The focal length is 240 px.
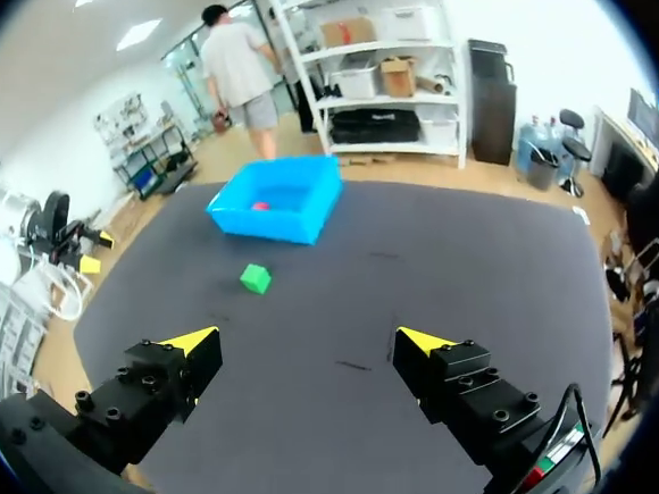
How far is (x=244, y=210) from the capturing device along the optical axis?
15.04 inches

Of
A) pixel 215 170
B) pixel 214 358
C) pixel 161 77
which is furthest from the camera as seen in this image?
pixel 161 77

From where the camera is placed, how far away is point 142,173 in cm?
265.8

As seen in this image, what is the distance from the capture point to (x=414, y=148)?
1.622 meters

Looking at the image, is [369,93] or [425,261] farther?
[369,93]

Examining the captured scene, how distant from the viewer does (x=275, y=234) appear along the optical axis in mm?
409

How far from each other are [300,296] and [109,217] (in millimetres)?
3408

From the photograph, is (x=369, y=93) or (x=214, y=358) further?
(x=369, y=93)

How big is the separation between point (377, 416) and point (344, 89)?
1.745 meters

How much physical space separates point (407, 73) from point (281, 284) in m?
1.498

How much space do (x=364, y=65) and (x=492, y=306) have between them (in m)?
1.624

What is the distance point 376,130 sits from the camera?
1669 millimetres

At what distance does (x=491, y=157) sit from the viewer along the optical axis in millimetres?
1498

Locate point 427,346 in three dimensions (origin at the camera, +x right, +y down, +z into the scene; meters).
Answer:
(0.040, 0.040, 0.086)

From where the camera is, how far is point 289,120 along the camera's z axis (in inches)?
119.60

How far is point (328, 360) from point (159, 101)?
483.2cm

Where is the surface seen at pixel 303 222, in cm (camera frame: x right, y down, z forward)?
(-3.8, -3.7, 35.3)

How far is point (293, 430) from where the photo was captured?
21.2cm

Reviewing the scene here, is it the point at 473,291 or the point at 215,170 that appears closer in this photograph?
the point at 473,291

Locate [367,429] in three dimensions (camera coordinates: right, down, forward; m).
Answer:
(0.044, 0.194, 0.200)

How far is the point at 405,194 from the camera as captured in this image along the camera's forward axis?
1.394 feet

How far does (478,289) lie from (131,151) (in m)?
4.513

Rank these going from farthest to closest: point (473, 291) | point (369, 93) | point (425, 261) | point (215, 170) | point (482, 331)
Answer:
point (215, 170) → point (369, 93) → point (425, 261) → point (473, 291) → point (482, 331)
